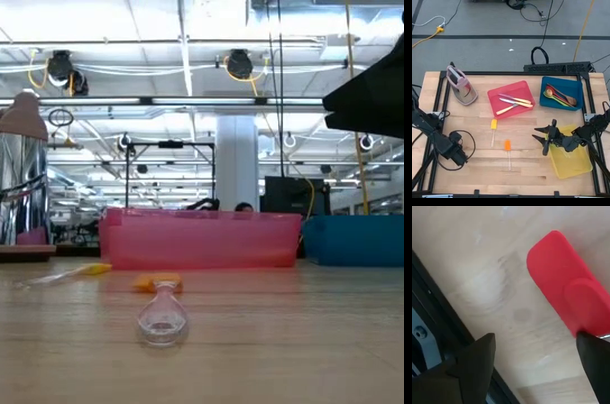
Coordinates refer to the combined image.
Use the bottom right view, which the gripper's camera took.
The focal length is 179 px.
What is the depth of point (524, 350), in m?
0.142
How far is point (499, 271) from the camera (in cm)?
11.9
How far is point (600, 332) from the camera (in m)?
0.100
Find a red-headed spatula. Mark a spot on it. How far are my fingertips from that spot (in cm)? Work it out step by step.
Where the fingertips would meet: at (535, 337), depth: about 11.0 cm
Red-headed spatula: at (577, 299), depth: about 9.7 cm
Ahead = object depth - fingertip depth = 9.7 - 11.0 = -1.3 cm
Right of the fingertips: about 2.2 cm
Down from the fingertips: about -2.3 cm
Distance = sqrt(ahead^2 + right^2 + down^2) = sqrt((-1.3)^2 + 2.2^2 + (-2.3)^2) = 3.4 cm
